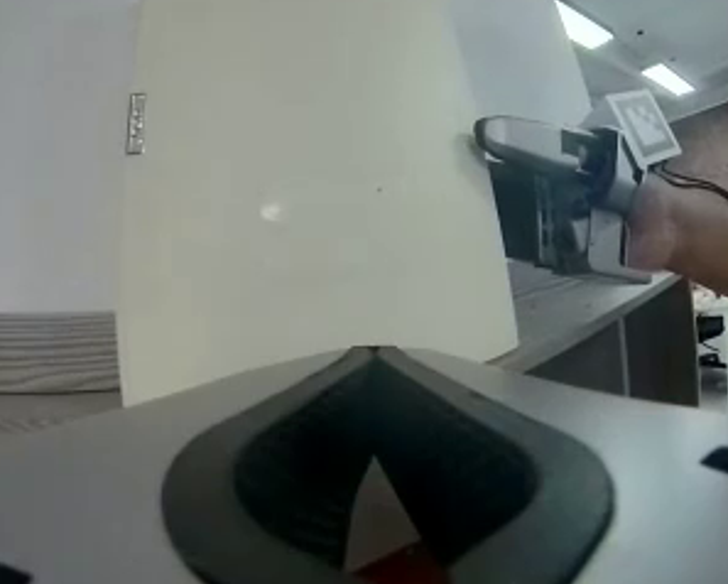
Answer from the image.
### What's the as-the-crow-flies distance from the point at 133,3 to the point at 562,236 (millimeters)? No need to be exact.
Around 420 mm.

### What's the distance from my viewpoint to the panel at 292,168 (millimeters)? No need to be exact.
Somewhere near 201 mm.

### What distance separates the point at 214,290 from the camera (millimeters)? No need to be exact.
I'd say 191 mm.

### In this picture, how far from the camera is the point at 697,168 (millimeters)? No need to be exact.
The point at 697,168 sits about 3778 mm away.

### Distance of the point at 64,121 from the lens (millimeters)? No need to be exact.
I'd estimate 216 mm.

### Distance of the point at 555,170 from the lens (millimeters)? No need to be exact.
Somewhere near 240 mm.

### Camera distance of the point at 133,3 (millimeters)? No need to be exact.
223 mm or so.

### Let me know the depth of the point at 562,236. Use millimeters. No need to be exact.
Estimated at 275 mm.

